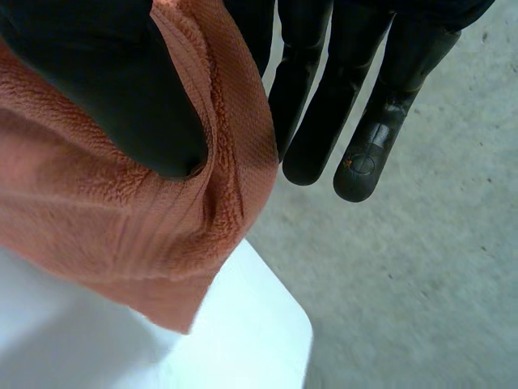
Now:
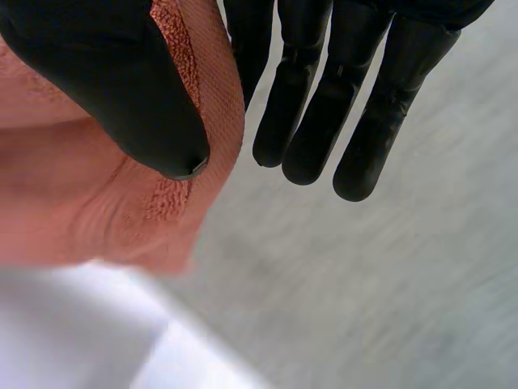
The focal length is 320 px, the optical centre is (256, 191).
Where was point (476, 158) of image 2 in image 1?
out of view
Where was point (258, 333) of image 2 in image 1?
[300, 239]
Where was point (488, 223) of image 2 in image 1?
out of view
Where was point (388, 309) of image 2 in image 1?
[409, 245]
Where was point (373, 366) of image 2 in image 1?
[384, 283]
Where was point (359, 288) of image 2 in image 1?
[389, 224]
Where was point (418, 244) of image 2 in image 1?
[452, 199]
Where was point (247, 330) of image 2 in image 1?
[291, 234]
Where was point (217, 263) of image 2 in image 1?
[278, 180]
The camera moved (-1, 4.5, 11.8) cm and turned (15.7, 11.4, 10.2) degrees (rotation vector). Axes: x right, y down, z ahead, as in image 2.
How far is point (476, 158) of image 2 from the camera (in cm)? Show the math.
Match in image 1: out of view, so can't triangulate
Depth by eye ~ 51.9 cm
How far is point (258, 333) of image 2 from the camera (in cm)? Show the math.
Match in image 1: (300, 239)
Lens distortion: small
With the camera's turn undone = (300, 239) rotated by (-15.7, -11.4, -10.2) degrees = (254, 330)
Shift in x = 254 - 258 = -4 px, too small to triangulate
Depth by eye ~ 54.8 cm
